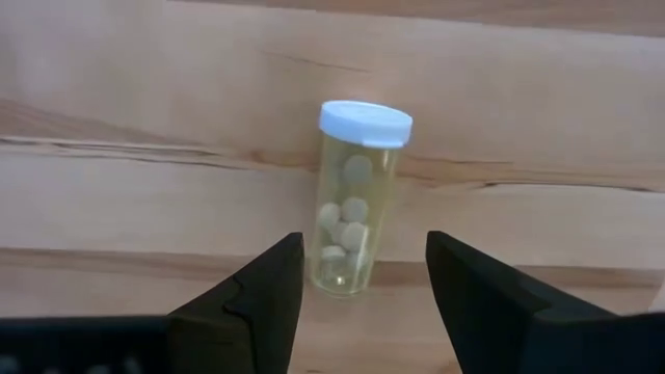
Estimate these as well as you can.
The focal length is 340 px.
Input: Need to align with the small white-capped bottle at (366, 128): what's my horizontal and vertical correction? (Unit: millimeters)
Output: Left 3 millimeters; up 38 millimeters
